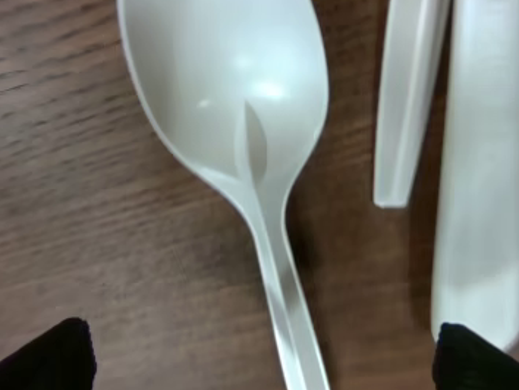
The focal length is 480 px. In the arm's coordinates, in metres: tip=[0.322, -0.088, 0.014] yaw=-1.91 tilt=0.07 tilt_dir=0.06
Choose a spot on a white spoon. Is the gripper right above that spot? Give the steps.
White spoon: pixel (236, 128)
Spot straight below the gripper: (264, 277)
Error right in the picture ≈ -0.006 m
Error up in the picture ≈ 0.039 m
Picture right, in the arm's axes = (cos(yaw), sin(yaw)) = (cos(-1.91), sin(-1.91)) = (-0.333, -0.943)
Picture up, in the arm's axes = (-sin(yaw), cos(yaw)) = (0.943, -0.333)
Move = error right × picture right + error up × picture up = -0.006 × (-0.333, -0.943) + 0.039 × (0.943, -0.333) = (0.039, -0.007) m
New position = tip + move = (0.322, -0.088) + (0.039, -0.007) = (0.361, -0.095) m
Length of the move = √(0.039² + (-0.007)²) = 0.040 m
Lined up (within 0.02 m)? 0.040 ≥ 0.02, so no
